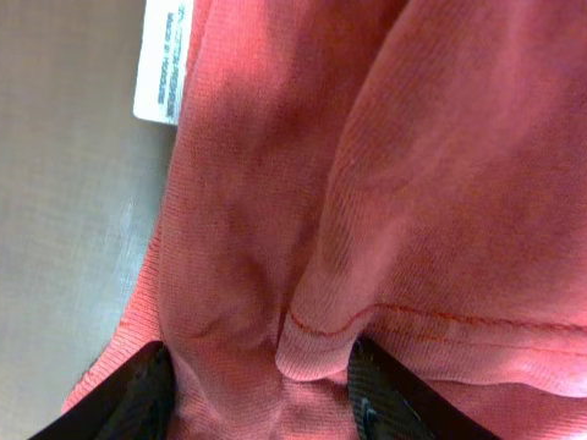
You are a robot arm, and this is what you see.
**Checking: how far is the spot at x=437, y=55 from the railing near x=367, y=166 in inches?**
no railing visible

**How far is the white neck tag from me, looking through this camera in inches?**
3.1 inches

